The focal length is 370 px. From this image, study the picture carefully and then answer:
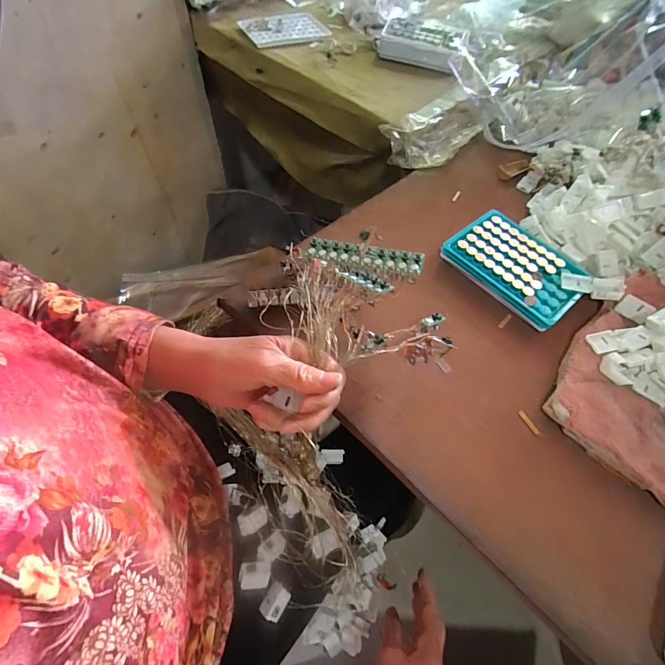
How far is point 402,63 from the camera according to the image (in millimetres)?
579

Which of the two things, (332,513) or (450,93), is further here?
(450,93)

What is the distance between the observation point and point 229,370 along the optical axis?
0.836ft

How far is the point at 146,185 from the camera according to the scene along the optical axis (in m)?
0.73

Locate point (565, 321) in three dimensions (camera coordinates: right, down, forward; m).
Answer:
(0.233, -0.011, 0.370)

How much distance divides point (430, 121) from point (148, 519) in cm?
54.4

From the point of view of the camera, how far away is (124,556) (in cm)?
20.9

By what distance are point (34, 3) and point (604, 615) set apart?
876mm

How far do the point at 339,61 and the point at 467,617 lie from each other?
111.6 cm

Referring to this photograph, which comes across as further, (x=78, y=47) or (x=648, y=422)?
(x=78, y=47)

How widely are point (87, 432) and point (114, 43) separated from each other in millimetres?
656

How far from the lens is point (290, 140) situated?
2.149ft

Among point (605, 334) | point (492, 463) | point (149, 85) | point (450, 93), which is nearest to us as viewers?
point (492, 463)

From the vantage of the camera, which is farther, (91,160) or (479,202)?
(91,160)

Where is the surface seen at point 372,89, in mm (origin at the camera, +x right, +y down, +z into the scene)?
(57, -350, 533)

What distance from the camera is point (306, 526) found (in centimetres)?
33.8

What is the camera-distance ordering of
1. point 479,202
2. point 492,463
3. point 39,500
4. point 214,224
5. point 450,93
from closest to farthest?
point 39,500
point 492,463
point 479,202
point 450,93
point 214,224

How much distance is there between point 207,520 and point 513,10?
93.0 cm

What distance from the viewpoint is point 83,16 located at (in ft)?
1.77

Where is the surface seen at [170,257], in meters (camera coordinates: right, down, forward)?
(-0.370, -0.171, 0.844)

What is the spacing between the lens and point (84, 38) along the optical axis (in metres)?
0.55

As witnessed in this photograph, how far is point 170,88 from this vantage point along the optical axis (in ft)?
2.18

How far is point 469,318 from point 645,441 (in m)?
0.17
